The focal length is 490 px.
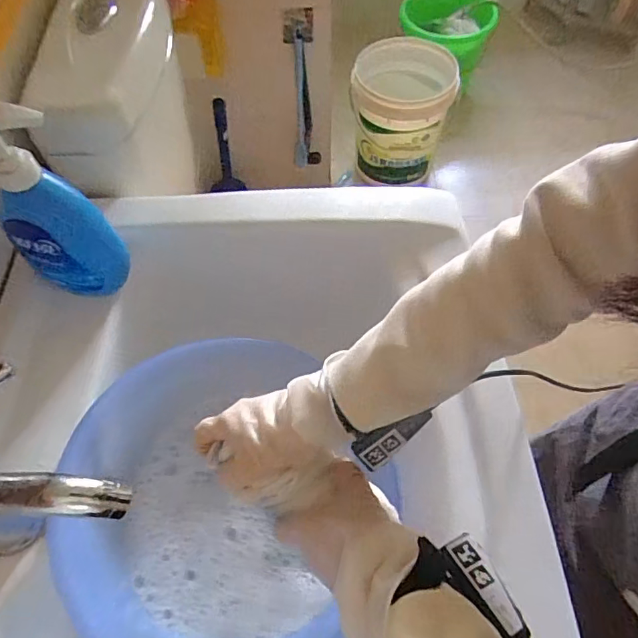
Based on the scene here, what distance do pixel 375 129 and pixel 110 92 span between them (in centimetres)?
112.0

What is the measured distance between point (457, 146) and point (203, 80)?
40.81 inches

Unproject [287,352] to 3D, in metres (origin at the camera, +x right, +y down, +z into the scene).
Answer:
(-0.036, 0.038, 0.558)

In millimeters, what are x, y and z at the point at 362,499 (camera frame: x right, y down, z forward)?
(34, 142, 383)

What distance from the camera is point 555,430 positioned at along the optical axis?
2.174 feet

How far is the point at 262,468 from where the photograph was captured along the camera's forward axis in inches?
15.43

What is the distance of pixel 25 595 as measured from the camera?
419 millimetres

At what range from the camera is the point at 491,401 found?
1.544 feet

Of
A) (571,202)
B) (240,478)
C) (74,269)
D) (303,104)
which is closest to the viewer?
(571,202)

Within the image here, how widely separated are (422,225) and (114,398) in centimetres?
38.6

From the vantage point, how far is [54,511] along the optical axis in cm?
31.4

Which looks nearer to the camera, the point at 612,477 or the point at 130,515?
the point at 612,477

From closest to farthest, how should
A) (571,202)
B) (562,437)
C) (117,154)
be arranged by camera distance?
(571,202), (117,154), (562,437)

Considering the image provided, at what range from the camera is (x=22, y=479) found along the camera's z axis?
0.32 meters

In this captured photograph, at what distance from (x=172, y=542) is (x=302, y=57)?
4.172 feet

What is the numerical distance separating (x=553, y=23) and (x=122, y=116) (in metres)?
2.20

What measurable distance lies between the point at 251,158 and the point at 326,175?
316 mm

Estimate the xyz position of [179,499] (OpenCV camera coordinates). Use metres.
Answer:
(-0.152, 0.197, 0.530)

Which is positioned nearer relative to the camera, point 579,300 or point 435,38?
point 579,300

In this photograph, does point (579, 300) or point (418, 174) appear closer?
point (579, 300)

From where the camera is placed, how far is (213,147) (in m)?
1.40

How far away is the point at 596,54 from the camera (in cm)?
191.6

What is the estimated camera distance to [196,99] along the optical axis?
1232mm
